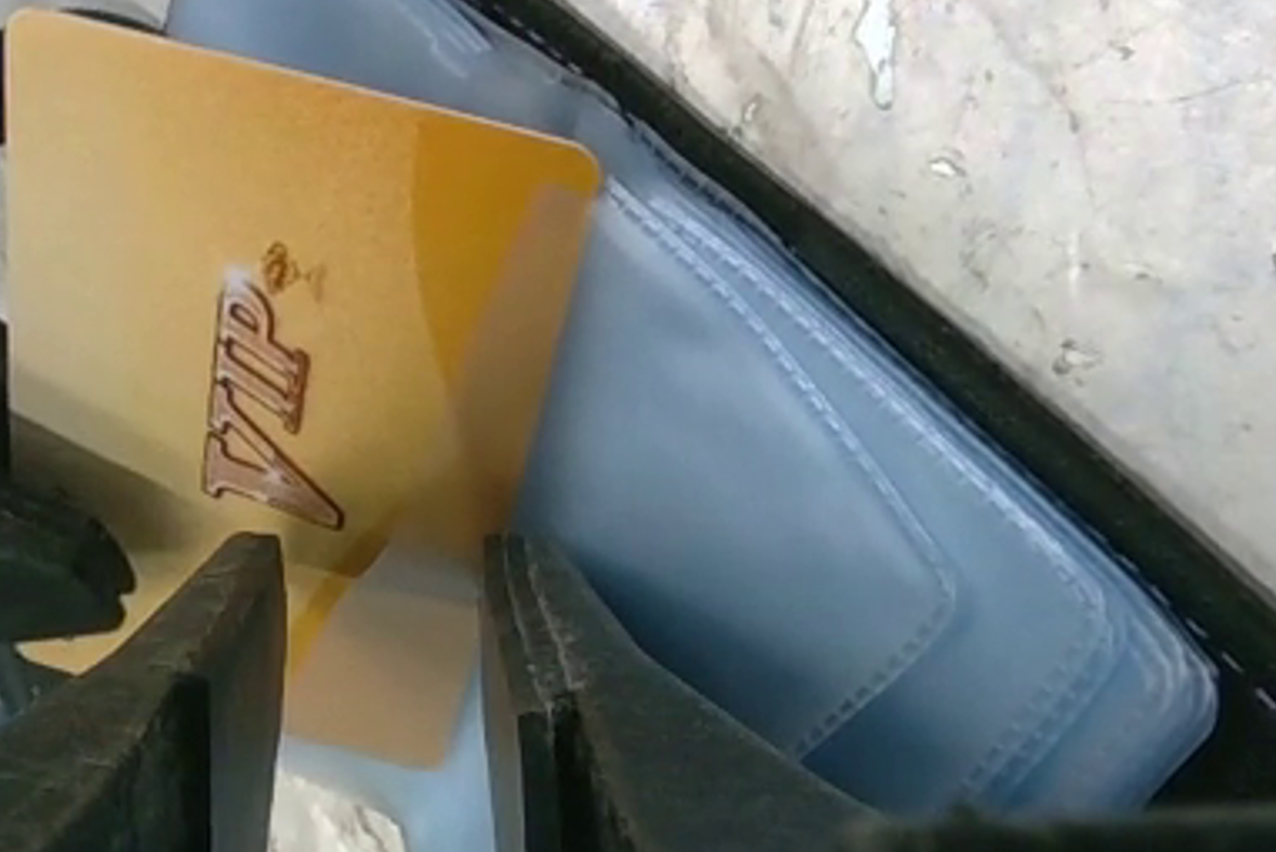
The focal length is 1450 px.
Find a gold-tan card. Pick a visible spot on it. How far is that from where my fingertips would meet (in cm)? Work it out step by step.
Where the fingertips would meet: at (388, 560), depth ≈ 14.9 cm
Gold-tan card: at (292, 235), depth ≈ 13.5 cm
Ahead = object depth - fingertip depth = 13.5 - 14.9 = -1.4 cm
Right of the fingertips ≈ -0.8 cm
Down from the fingertips ≈ -3.2 cm
Straight-line distance = √(ahead² + right² + down²) = √((-1.4)² + (-0.8)² + (-3.2)²) = 3.6 cm
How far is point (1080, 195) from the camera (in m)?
0.10
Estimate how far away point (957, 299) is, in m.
0.11
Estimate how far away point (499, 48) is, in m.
0.14
